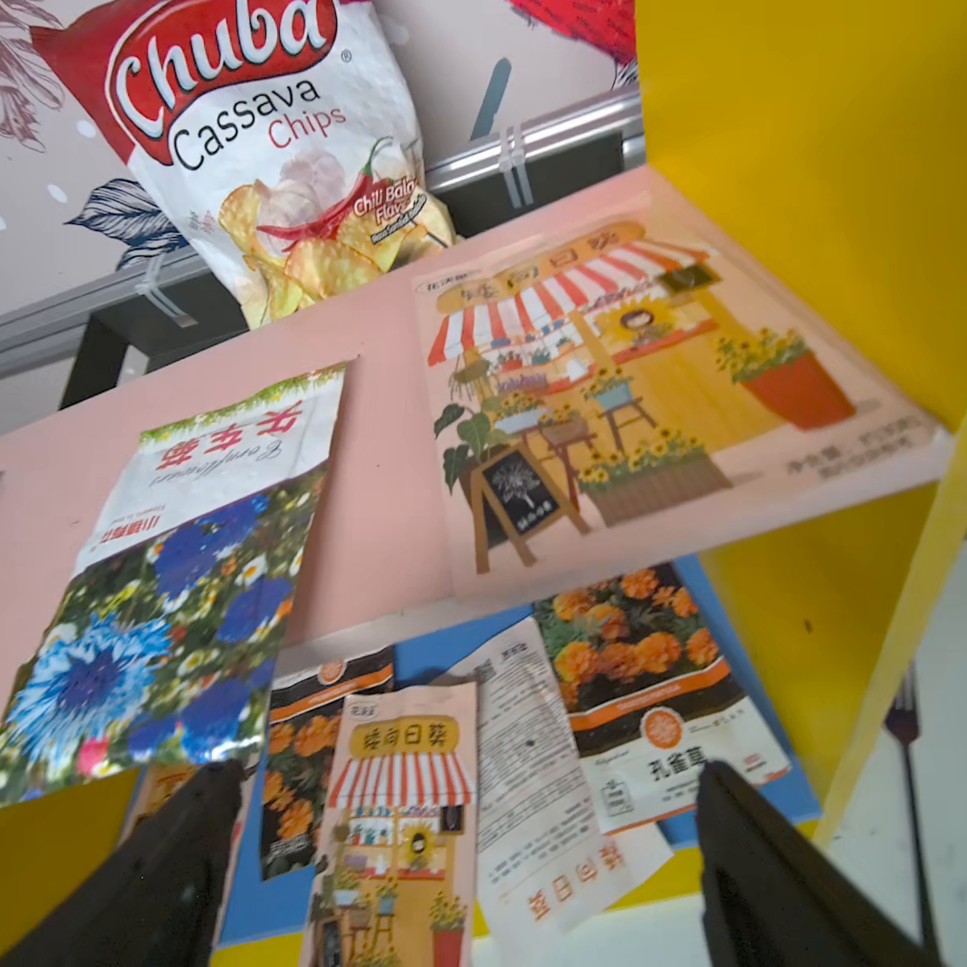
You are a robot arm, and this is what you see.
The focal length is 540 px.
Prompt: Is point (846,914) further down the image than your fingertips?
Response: Yes

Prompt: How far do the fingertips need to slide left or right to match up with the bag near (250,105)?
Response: Left 11.2 centimeters

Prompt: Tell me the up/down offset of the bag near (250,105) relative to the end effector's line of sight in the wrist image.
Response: Up 12.3 centimeters

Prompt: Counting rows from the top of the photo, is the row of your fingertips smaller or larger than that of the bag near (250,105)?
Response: Larger

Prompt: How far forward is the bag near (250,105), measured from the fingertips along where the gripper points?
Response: 26.9 centimeters

